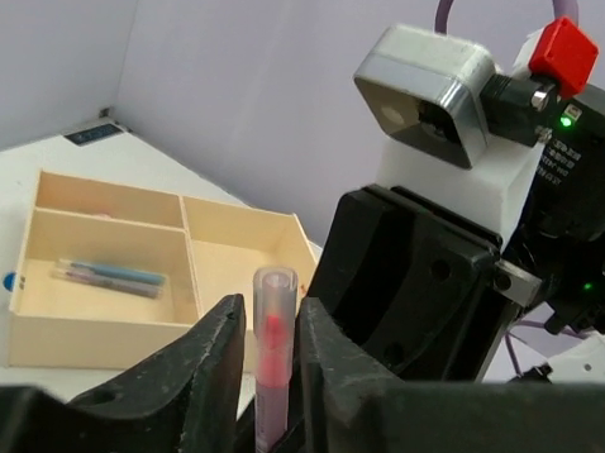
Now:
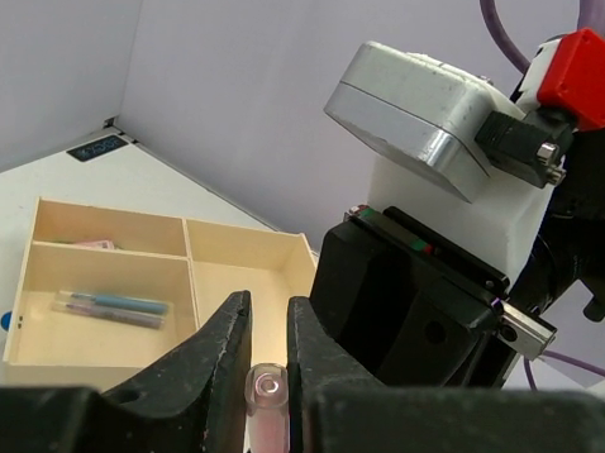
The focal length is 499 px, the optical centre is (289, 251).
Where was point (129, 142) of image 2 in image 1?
[124, 130]
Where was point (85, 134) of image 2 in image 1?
[81, 122]
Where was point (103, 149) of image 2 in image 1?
[99, 135]
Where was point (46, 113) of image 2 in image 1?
[44, 97]
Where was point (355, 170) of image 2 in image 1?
[345, 157]
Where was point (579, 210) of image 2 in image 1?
moved
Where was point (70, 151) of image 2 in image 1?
[67, 135]
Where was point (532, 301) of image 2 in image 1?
moved
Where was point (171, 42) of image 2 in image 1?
[167, 33]
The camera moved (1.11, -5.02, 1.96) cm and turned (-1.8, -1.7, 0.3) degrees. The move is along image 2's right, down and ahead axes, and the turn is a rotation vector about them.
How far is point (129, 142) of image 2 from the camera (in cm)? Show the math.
Match in image 1: (124, 130)
Lens distortion: small
With the camera's turn undone = (124, 130) rotated by (1.8, 1.7, -0.3) degrees = (138, 115)
Parallax in y = 115 - 142 = -27 px
Pixels from centre = 115 - 251 = -136 px
Depth = (focal length * move down - pixels from centre * move ahead) / parallax = (499 * (-5.02) - (-136) * 1.96) / (-27) = (-2504.98 - (-266.56)) / (-27) = -2238.42 / (-27) = 82.9 cm
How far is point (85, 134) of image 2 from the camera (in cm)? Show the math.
Match in image 1: (81, 122)
Lens distortion: small
With the camera's turn undone = (81, 122) rotated by (1.8, 1.7, -0.3) degrees = (96, 108)
Parallax in y = 108 - 134 = -26 px
Pixels from centre = 108 - 251 = -143 px
Depth = (focal length * move down - pixels from centre * move ahead) / parallax = (499 * (-5.02) - (-143) * 1.96) / (-26) = (-2504.98 - (-280.28)) / (-26) = -2224.7 / (-26) = 85.6 cm
